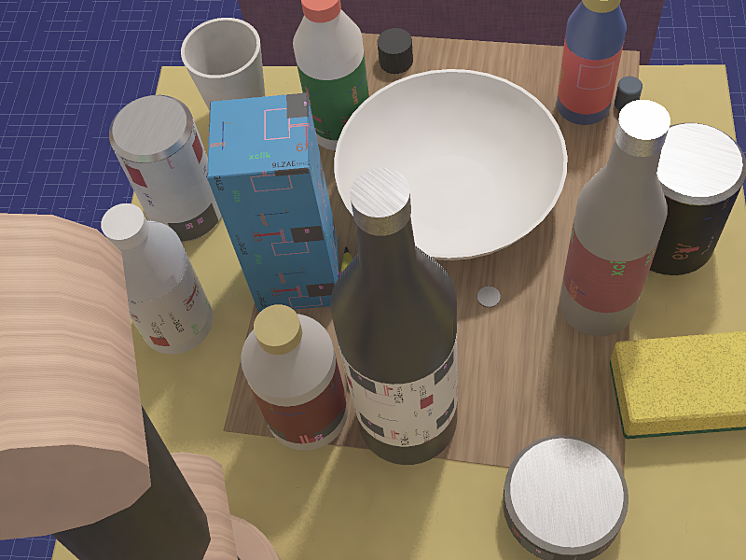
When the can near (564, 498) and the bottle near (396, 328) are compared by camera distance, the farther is the can.
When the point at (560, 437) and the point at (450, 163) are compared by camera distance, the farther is the point at (450, 163).
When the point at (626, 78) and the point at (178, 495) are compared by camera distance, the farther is the point at (626, 78).
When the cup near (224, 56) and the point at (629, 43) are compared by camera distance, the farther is the point at (629, 43).
